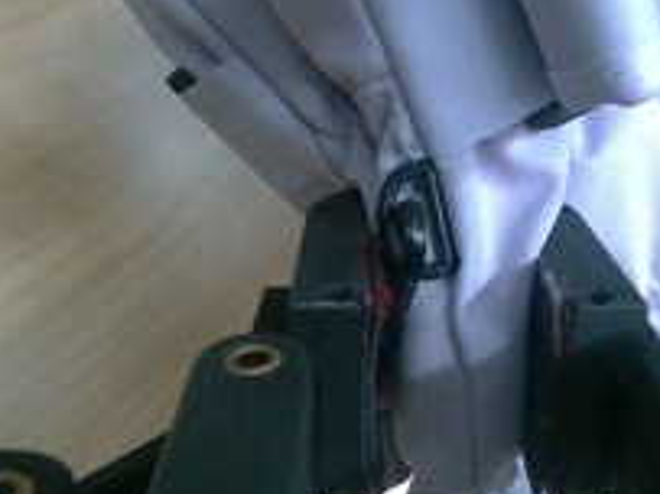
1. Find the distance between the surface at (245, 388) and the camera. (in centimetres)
6.8 centimetres
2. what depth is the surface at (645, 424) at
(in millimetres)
70 millimetres
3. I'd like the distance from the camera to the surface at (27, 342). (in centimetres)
19.8 centimetres
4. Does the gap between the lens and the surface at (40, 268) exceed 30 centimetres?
No
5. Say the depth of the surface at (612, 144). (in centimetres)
10.8 centimetres
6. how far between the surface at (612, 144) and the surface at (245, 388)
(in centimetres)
7.3 centimetres
